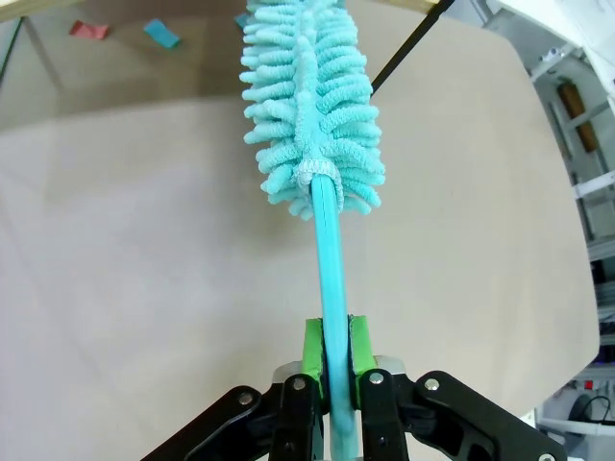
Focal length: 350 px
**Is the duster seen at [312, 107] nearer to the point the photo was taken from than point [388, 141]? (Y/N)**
Y

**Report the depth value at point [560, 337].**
around 399 mm

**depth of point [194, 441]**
around 82 mm

